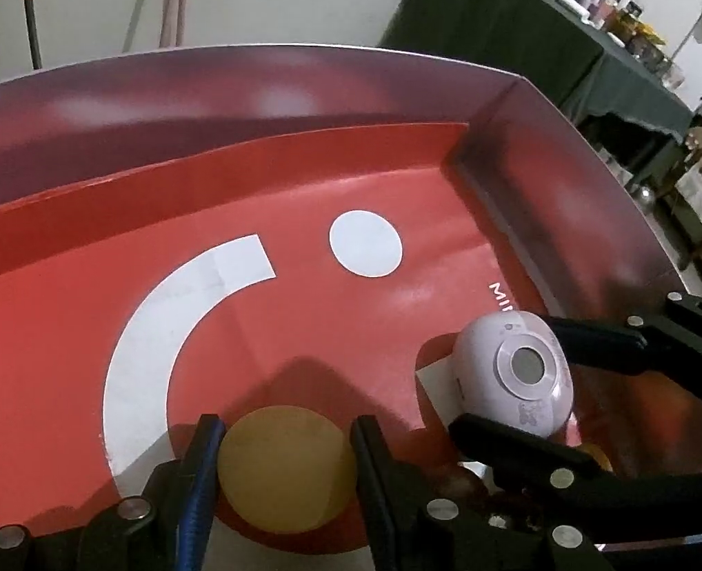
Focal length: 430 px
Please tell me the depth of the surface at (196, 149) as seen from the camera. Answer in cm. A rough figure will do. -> That's 14 centimeters.
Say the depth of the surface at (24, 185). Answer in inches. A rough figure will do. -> Close to 4 inches.
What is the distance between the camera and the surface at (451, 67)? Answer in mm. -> 170 millimeters or so.
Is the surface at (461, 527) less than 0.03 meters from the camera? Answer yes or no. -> No
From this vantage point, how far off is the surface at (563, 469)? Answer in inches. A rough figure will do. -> Approximately 4 inches.
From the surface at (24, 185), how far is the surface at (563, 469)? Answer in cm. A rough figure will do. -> Around 19 centimeters, point to point.
